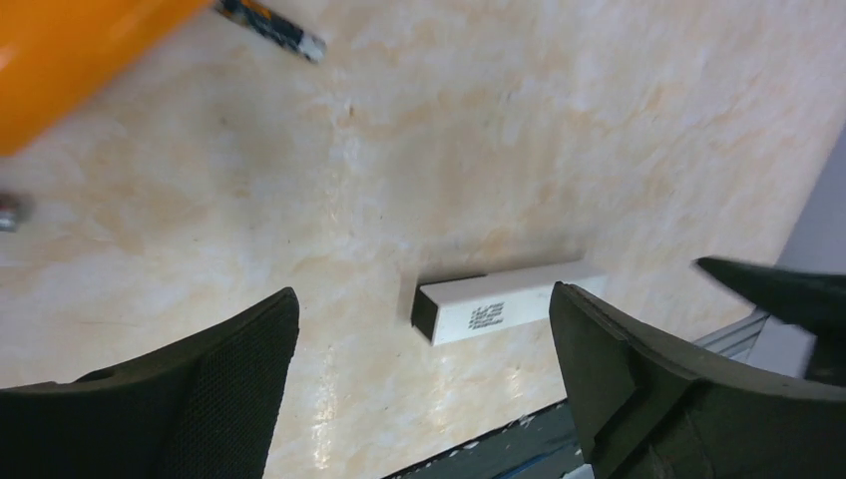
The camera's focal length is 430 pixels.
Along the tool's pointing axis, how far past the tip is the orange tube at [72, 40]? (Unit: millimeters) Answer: 28 mm.
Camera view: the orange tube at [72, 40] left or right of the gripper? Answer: Left.
